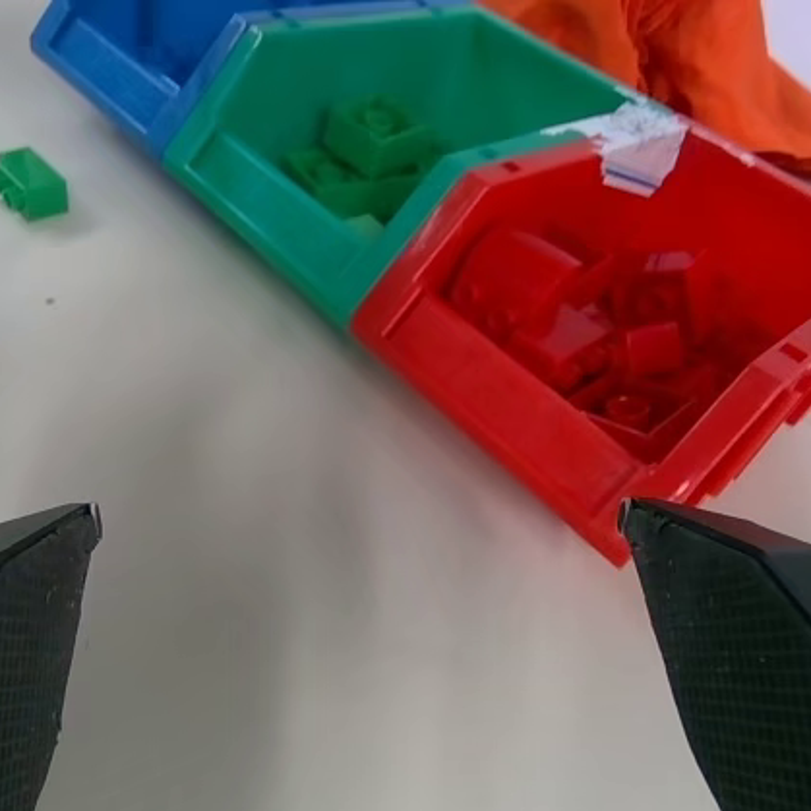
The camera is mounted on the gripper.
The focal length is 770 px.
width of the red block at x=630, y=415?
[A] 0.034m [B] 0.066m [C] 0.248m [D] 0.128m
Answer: [D] 0.128m
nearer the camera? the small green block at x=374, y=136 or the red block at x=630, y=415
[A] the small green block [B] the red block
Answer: [B] the red block
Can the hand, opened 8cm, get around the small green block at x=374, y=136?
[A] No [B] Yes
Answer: [B] Yes
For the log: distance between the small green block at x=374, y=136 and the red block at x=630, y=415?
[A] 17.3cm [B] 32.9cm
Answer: [A] 17.3cm
